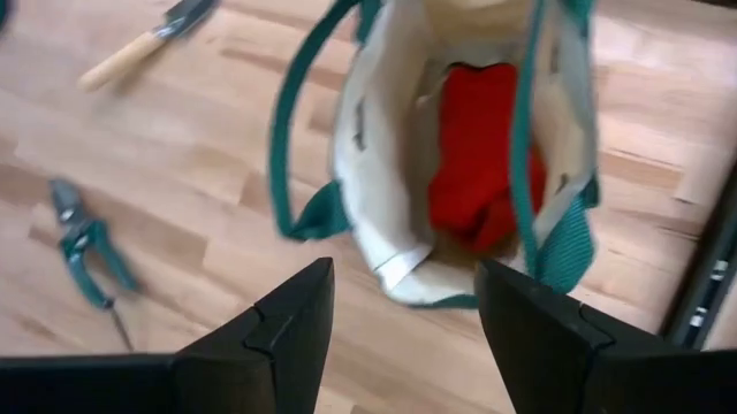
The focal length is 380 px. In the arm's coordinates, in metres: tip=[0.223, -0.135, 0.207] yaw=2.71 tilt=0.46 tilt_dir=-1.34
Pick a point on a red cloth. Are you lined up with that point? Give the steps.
Red cloth: at (469, 194)
Spot straight below the gripper: (459, 232)
Offset right in the picture ≈ 0.008 m
Offset up in the picture ≈ 0.027 m
Picture right, in the arm's axes = (cos(yaw), sin(yaw)) = (cos(2.71), sin(2.71)) = (-0.908, 0.418)
Picture up, in the arm's axes = (-sin(yaw), cos(yaw)) = (-0.418, -0.908)
Move = offset right × picture right + offset up × picture up = 0.008 × (-0.908, 0.418) + 0.027 × (-0.418, -0.908) = (-0.019, -0.021) m
Target = tip + move = (0.223, -0.135) + (-0.019, -0.021) = (0.204, -0.156) m
Length of the move = √((-0.019)² + (-0.021)²) = 0.028 m
Lined up (within 0.02 m)? 0.028 ≥ 0.02, so no
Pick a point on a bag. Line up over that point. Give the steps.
Bag: at (423, 35)
Spot straight below the gripper: (459, 232)
Offset right in the picture ≈ -0.024 m
Offset up in the picture ≈ 0.139 m
Picture right, in the arm's axes = (cos(yaw), sin(yaw)) = (cos(2.71), sin(2.71)) = (-0.908, 0.418)
Picture up, in the arm's axes = (-sin(yaw), cos(yaw)) = (-0.418, -0.908)
Move = offset right × picture right + offset up × picture up = -0.024 × (-0.908, 0.418) + 0.139 × (-0.418, -0.908) = (-0.036, -0.136) m
Target = tip + move = (0.223, -0.135) + (-0.036, -0.136) = (0.187, -0.271) m
Length of the move = √((-0.036)² + (-0.136)²) = 0.141 m
Lined up before moving (within 0.02 m)? 0.141 ≥ 0.02, so no
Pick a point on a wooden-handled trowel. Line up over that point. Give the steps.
Wooden-handled trowel: at (106, 69)
Spot straight below the gripper: (459, 232)
Offset right in the picture ≈ -0.359 m
Offset up in the picture ≈ 0.158 m
Picture right, in the arm's axes = (cos(yaw), sin(yaw)) = (cos(2.71), sin(2.71)) = (-0.908, 0.418)
Picture up, in the arm's axes = (-sin(yaw), cos(yaw)) = (-0.418, -0.908)
Move = offset right × picture right + offset up × picture up = -0.359 × (-0.908, 0.418) + 0.158 × (-0.418, -0.908) = (0.260, -0.294) m
Target = tip + move = (0.223, -0.135) + (0.260, -0.294) = (0.483, -0.429) m
Length of the move = √(0.260² + (-0.294)²) = 0.392 m
Lined up before moving (within 0.02 m)? 0.392 ≥ 0.02, so no
